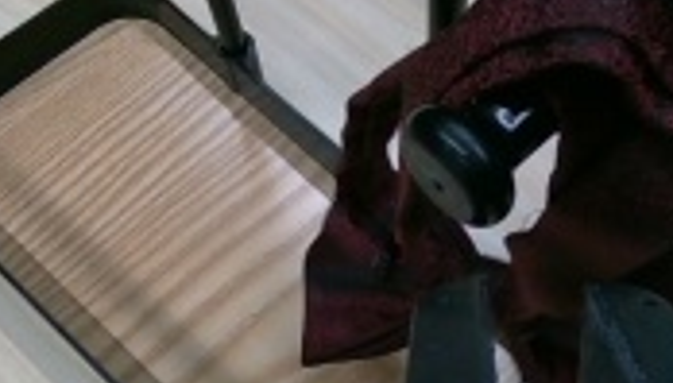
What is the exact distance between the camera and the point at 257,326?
0.266 m

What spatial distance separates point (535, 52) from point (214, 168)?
205mm

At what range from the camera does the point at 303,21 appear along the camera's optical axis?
13.18 inches

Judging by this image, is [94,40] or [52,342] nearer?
[52,342]

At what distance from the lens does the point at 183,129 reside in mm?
303

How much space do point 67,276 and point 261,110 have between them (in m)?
0.084

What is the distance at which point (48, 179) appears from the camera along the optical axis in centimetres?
29.6

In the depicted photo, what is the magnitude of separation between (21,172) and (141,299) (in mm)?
63

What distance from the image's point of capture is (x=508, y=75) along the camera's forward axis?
0.326ft

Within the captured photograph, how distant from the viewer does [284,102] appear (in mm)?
295

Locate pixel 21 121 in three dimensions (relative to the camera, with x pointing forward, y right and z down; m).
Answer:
(0.307, -0.104, -0.022)

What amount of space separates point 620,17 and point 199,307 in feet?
0.641

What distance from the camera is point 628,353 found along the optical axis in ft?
0.268

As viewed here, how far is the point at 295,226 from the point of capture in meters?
0.283

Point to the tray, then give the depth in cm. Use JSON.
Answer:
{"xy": [90, 199], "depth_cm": 29.2}

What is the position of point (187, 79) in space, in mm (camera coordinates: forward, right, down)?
(313, -50, -38)
